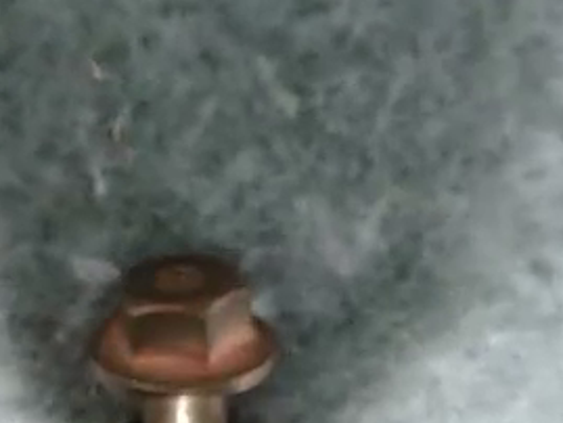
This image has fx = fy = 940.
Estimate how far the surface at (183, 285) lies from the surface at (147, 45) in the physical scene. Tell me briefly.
Somewhere around 2.5 centimeters.

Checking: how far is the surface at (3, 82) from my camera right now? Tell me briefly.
Looks like 9.8 centimeters.

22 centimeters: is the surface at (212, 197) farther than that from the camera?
No

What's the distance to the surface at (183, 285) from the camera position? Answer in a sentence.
It's 10.2 centimeters away.

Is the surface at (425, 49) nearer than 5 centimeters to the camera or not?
No

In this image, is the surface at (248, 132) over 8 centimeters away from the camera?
Yes

